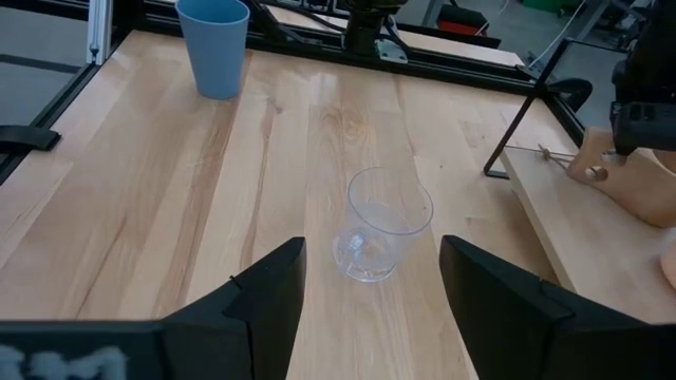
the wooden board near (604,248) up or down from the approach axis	down
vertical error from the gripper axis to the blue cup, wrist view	3.1 cm up
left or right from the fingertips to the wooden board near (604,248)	right
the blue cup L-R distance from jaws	16.7 cm to the left
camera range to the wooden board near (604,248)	34.3 cm
